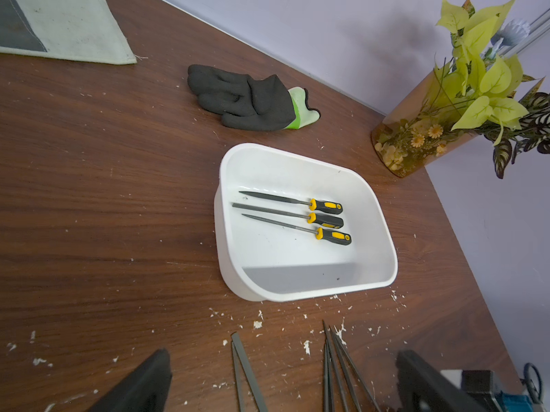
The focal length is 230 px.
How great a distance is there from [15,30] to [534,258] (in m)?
0.947

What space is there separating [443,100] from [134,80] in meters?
0.519

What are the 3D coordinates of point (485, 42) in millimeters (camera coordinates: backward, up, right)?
(-403, 258, 357)

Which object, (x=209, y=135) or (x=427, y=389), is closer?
(x=427, y=389)

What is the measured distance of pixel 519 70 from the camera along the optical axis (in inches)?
15.11

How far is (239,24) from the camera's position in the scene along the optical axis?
473 mm

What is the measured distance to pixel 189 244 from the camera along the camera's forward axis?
0.246m

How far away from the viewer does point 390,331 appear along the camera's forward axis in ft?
1.112

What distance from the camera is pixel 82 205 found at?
215 millimetres

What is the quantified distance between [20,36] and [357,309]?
48.5cm

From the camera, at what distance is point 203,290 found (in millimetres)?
232

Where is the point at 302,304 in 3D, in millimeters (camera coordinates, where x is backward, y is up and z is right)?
(-282, -117, 35)

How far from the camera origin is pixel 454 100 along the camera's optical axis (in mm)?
431

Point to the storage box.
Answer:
(307, 285)

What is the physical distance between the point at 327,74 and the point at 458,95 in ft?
0.925

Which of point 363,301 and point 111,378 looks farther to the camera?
point 363,301

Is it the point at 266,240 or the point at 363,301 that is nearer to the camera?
the point at 266,240

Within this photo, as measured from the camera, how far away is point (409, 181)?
601mm
